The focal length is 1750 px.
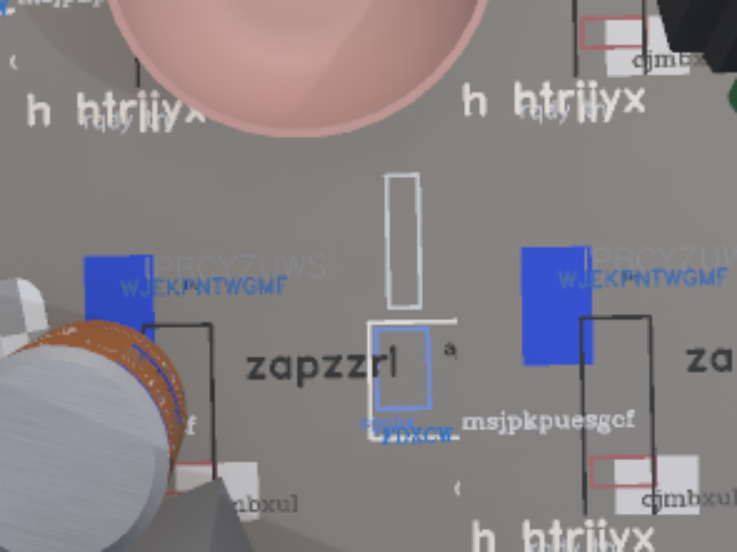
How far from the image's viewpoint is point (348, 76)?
0.61m

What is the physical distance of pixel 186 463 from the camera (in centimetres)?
62.4

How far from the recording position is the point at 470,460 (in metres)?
0.63

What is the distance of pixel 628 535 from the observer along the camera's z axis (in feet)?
2.08
